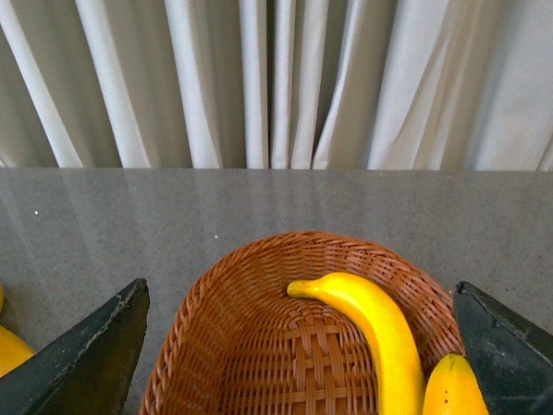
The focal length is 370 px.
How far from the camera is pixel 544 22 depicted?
51.3 centimetres

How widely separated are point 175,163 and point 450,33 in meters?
0.521

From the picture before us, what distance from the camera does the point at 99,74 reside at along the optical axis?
1.955ft

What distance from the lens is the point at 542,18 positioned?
51.2cm

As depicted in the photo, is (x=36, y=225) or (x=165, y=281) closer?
(x=165, y=281)

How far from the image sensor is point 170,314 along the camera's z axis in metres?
0.396

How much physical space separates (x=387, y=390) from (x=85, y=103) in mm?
673

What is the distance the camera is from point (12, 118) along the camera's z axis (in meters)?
0.679

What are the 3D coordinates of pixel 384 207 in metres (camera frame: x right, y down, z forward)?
(0.166, 0.000, 0.570)

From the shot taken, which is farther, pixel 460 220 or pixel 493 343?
pixel 460 220

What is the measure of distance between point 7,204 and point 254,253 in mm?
463

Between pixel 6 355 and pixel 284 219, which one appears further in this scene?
pixel 284 219

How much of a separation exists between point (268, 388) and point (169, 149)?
1.726 ft

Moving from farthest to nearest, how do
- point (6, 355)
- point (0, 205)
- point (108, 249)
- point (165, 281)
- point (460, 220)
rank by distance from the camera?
1. point (0, 205)
2. point (460, 220)
3. point (108, 249)
4. point (165, 281)
5. point (6, 355)

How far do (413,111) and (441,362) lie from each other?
432 mm

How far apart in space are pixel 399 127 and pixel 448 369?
0.434 metres

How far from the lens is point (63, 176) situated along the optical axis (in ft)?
2.195

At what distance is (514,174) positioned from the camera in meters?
0.652

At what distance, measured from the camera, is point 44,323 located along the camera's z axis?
384mm

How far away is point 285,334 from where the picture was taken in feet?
1.168

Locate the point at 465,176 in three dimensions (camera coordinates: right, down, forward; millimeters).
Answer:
(333, -56, 651)

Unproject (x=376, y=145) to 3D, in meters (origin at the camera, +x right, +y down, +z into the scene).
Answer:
(0.174, -0.108, 0.640)

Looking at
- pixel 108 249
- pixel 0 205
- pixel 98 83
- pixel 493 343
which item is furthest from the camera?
pixel 98 83
